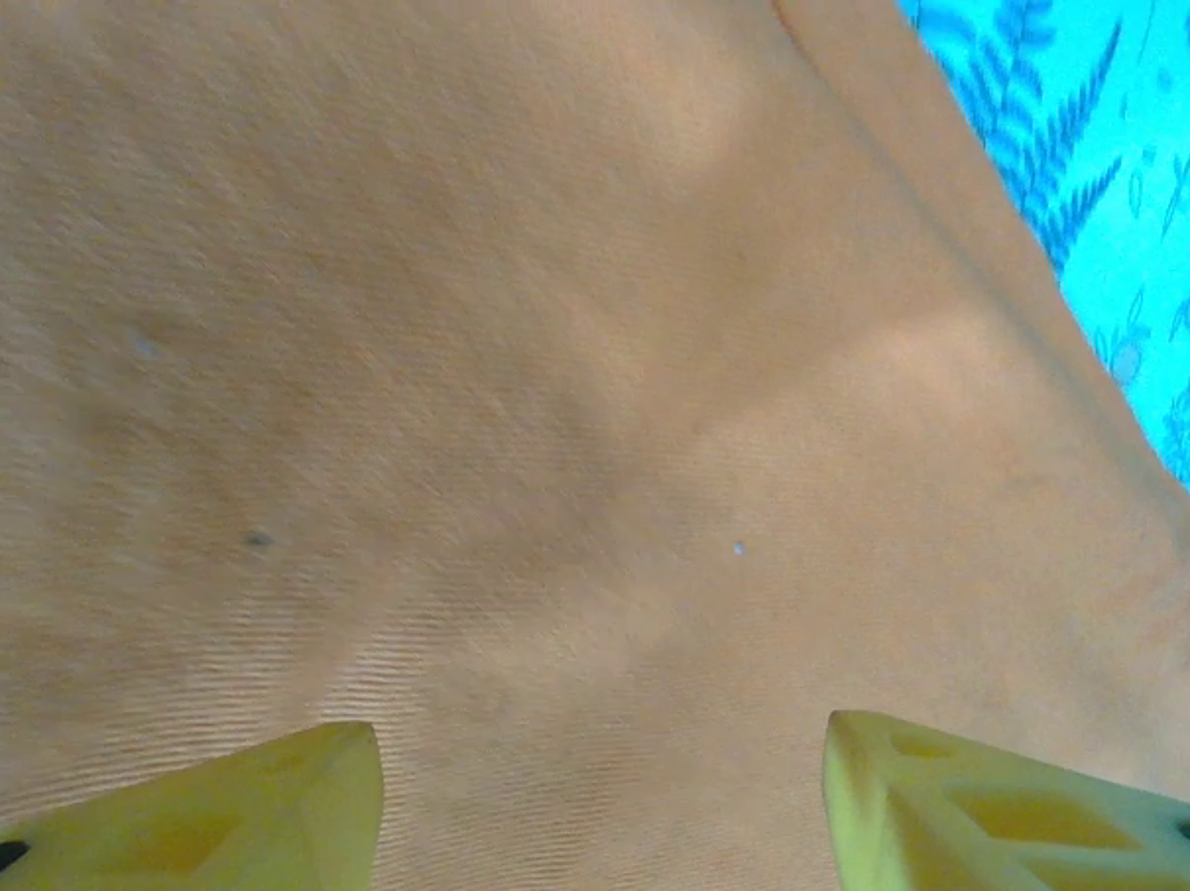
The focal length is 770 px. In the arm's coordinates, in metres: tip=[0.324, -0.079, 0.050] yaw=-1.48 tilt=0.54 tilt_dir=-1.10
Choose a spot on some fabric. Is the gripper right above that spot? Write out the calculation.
Fabric: at (587, 394)
Going straight down, the gripper lands at: (484, 633)
Gap right in the picture: about 0.020 m
Gap up in the picture: about 0.038 m
Picture right, in the arm's axes = (cos(yaw), sin(yaw)) = (cos(-1.48), sin(-1.48)) = (0.091, -0.996)
Picture up, in the arm's axes = (-sin(yaw), cos(yaw)) = (0.996, 0.091)
Move = gap right * picture right + gap up * picture up = 0.020 * (0.091, -0.996) + 0.038 * (0.996, 0.091) = (0.040, -0.016) m
Target = tip + move = (0.324, -0.079) + (0.040, -0.016) = (0.364, -0.095) m
Distance to move = sqrt(0.040^2 + (-0.016)^2) = 0.043 m
Lined up (within 0.02 m)? 0.043 >= 0.02, so no
